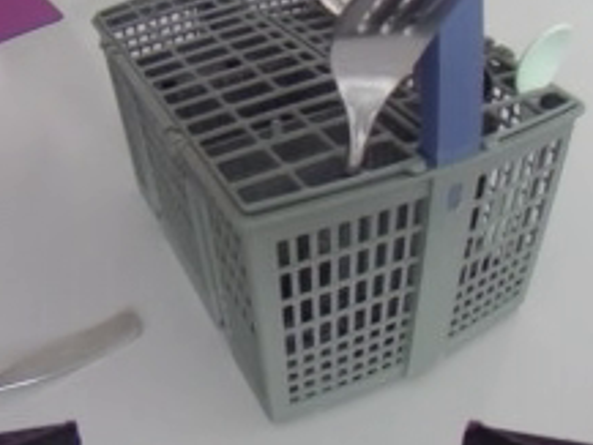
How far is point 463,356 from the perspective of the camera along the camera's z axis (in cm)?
28.3

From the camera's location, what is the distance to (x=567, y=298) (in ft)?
1.01

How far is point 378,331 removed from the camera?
0.24 meters

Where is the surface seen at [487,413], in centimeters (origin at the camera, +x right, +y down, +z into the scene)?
(8.5, 8.3, 25.7)

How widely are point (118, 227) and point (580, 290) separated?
27.1cm

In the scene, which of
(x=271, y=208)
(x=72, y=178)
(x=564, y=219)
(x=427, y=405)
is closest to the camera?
(x=271, y=208)

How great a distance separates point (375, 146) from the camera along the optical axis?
0.20m

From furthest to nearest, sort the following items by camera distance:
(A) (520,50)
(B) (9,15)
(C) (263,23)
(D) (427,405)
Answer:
(B) (9,15)
(A) (520,50)
(C) (263,23)
(D) (427,405)

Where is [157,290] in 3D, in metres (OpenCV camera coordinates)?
(-0.075, 0.036, 0.327)

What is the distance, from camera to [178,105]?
0.765 ft

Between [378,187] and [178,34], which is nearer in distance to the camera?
[378,187]

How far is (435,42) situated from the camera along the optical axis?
0.562 ft

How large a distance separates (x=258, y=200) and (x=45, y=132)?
1.142ft

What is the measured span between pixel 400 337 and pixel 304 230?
8.5 centimetres

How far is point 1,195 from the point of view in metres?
0.41

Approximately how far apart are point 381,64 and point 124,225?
0.25 meters

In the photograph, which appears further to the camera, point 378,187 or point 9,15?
point 9,15

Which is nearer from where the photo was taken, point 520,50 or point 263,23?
point 263,23

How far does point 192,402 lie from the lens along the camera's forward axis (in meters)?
0.27

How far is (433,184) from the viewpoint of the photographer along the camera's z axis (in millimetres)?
196

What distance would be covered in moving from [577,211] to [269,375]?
237 millimetres

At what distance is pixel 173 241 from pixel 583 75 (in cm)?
39.5

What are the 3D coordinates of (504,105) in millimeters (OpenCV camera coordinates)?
(77, -45, 221)
